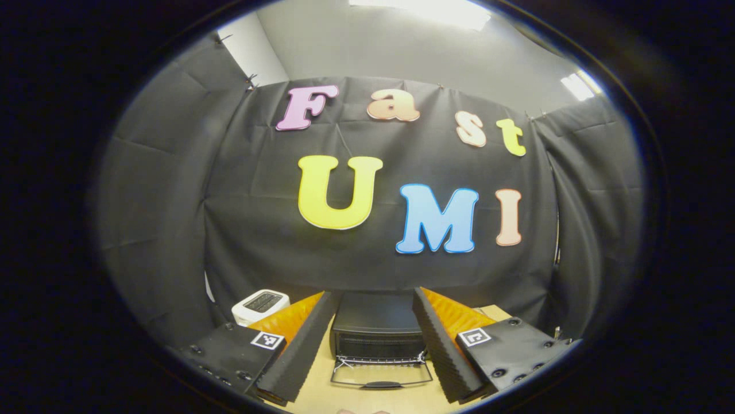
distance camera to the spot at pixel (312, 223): 706 millimetres
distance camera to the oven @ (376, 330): 364 millimetres
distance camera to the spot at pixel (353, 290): 705 millimetres
